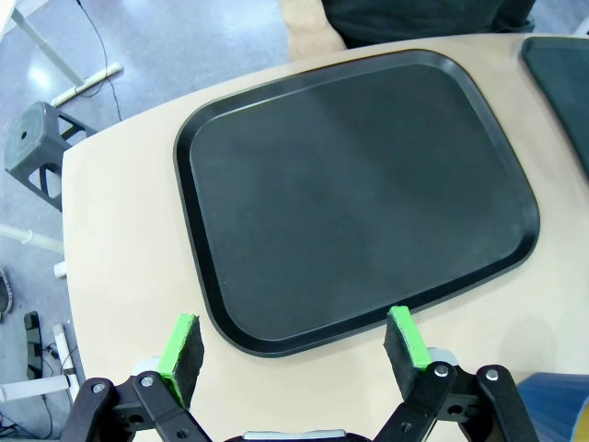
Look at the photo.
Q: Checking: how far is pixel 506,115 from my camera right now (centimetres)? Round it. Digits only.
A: 32
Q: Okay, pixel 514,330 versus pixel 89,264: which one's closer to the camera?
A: pixel 514,330
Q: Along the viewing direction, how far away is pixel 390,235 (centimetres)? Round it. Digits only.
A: 30
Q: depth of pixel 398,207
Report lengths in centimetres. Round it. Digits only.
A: 30
